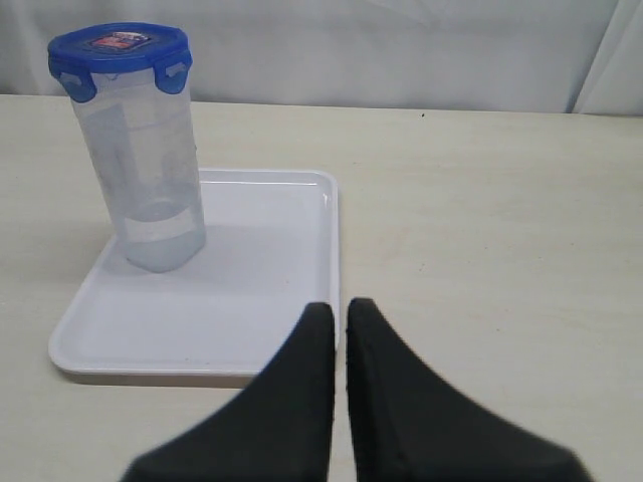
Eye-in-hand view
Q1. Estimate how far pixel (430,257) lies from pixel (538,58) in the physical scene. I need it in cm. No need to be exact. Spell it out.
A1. Thirty-six centimetres

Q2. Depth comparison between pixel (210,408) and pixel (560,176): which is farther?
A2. Pixel (560,176)

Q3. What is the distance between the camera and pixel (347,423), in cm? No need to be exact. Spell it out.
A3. Thirty-one centimetres

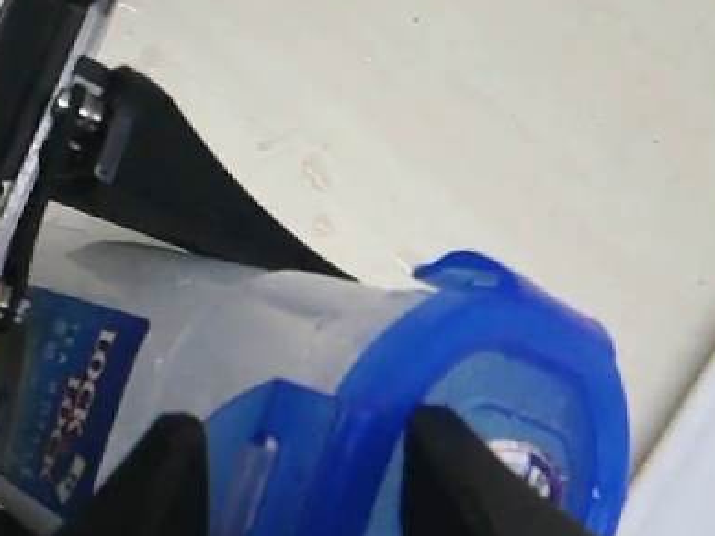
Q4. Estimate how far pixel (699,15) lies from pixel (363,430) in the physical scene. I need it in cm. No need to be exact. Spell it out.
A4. Twenty-seven centimetres

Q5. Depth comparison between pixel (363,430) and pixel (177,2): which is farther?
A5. Pixel (177,2)

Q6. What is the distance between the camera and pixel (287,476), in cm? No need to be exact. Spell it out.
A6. Eleven centimetres

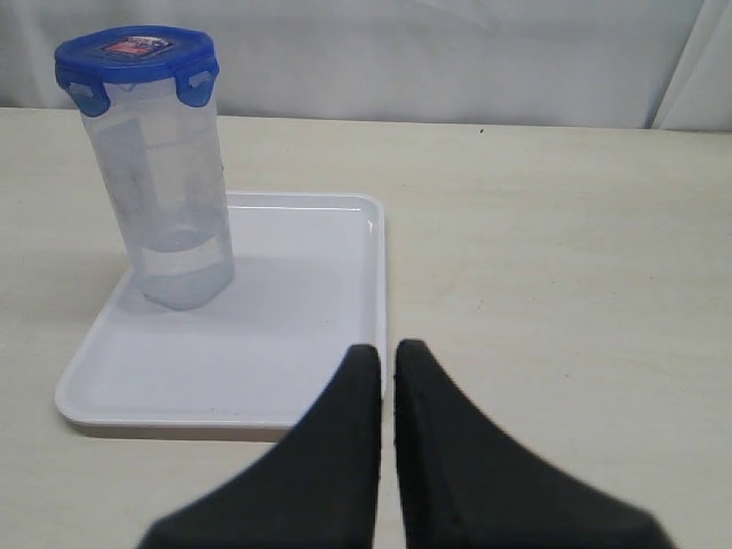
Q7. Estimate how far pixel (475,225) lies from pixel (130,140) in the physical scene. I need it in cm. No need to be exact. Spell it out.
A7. Thirty centimetres

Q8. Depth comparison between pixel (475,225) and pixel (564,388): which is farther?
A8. Pixel (475,225)

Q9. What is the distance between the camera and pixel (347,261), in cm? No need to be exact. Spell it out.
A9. Forty-six centimetres

